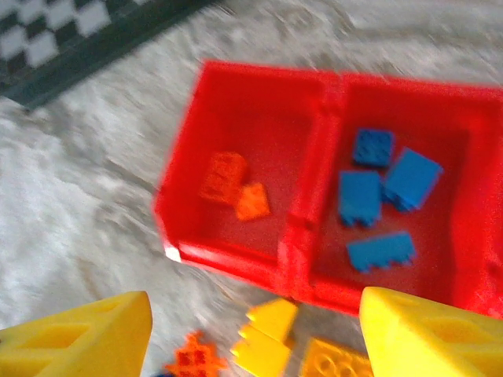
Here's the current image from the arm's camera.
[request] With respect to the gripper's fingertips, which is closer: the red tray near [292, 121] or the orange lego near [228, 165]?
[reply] the orange lego
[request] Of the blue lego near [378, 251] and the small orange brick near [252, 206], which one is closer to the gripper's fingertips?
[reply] the blue lego
